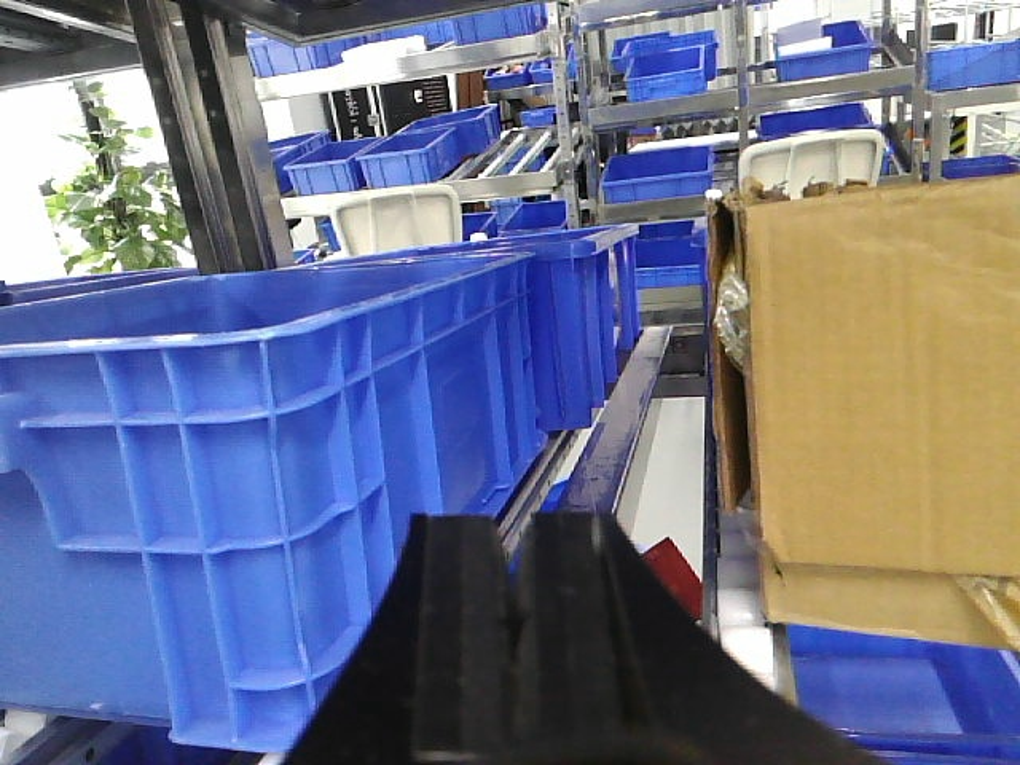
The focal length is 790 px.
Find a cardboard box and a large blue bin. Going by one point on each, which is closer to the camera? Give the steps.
Cardboard box: at (869, 426), depth ≈ 31.8 cm
Large blue bin: at (231, 442), depth ≈ 27.6 cm
Depths: 27.6 < 31.8
Answer: large blue bin
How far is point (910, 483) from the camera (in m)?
0.317
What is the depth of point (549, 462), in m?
0.646
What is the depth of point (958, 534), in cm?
31.4
